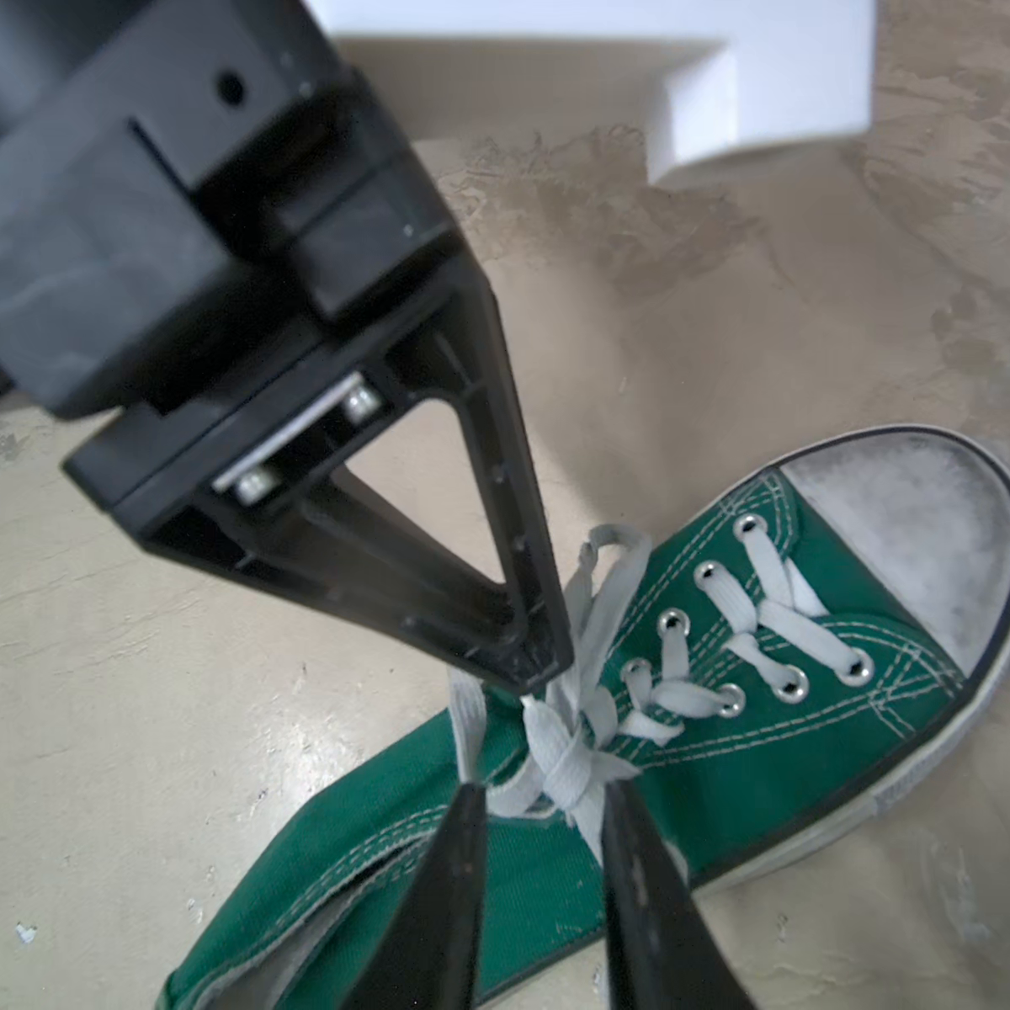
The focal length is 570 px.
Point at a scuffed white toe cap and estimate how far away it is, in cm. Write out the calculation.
Location: (920, 499)
Endpoints: (872, 572), (994, 458)
Apparent span = sqrt((994 - 872)^2 + (572 - 458)^2) = 167 px
Actual span ≈ 5.0 cm
Depth = focal length * actual span / apparent span = 570 * 5.0 / 167 = 17.1 cm
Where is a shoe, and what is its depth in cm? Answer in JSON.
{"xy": [797, 646], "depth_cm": 15.4}
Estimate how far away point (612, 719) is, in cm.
14.5
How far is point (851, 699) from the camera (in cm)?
15.1
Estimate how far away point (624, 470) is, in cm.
23.4
